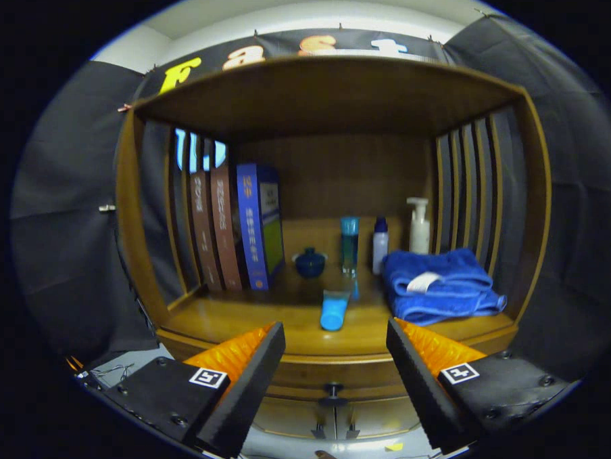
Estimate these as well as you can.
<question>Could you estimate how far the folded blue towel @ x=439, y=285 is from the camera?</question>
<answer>Roughly 262 millimeters.</answer>
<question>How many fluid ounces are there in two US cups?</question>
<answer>16 fluid ounces</answer>
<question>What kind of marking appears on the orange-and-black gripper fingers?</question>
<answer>Each finger bears a square black-and-white marker resembling a printed code.</answer>
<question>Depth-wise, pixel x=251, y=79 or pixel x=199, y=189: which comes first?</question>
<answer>Pixel x=251, y=79.</answer>
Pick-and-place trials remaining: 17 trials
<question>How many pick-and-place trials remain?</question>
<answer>17 trials</answer>
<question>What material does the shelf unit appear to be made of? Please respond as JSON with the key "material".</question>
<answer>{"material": "wood"}</answer>
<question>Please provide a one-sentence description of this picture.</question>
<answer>A two-fingered gripper faces a wooden shelf unit holding books, bottles, a tube, a small lidded pot and blue towels, with dark sheeting hung around it.</answer>
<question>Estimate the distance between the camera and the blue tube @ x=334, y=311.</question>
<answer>Roughly 302 millimeters.</answer>
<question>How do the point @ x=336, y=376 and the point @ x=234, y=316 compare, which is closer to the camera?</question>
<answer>The point @ x=336, y=376.</answer>
